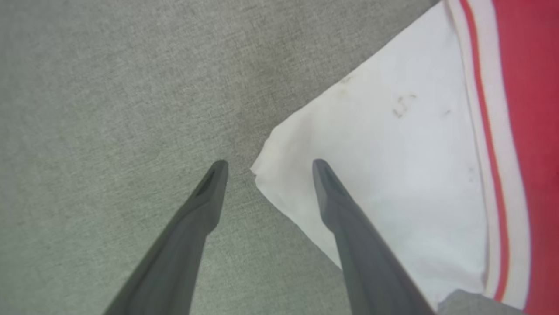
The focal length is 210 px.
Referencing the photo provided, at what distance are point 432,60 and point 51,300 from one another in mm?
267

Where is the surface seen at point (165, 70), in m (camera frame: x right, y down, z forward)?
(-0.060, -0.043, 0.112)

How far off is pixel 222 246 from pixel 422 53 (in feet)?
0.477

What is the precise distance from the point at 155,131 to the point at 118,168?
30 mm

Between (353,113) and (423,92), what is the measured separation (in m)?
0.037

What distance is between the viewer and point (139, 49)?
0.113 meters

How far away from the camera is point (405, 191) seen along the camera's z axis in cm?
11.0

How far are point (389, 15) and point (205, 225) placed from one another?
131mm

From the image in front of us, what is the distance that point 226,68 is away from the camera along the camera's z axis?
0.111 meters

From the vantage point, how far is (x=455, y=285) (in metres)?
0.112

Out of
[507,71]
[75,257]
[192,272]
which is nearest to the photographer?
[192,272]

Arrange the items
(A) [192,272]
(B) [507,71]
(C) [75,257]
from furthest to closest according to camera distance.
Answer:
(C) [75,257]
(B) [507,71]
(A) [192,272]

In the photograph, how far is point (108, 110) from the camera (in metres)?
0.115

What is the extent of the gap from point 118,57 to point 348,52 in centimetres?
12.4

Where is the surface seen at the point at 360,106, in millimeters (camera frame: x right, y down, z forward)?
(42, -22, 108)

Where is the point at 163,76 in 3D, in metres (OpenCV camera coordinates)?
(-0.062, -0.040, 0.112)

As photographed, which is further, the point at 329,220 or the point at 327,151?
the point at 327,151

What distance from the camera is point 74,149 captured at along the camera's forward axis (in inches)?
4.60

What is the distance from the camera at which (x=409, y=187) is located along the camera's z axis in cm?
11.0

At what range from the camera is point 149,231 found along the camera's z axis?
117mm

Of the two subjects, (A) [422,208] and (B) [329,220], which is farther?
(A) [422,208]

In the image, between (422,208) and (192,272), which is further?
(422,208)

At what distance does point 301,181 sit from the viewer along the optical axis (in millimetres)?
112
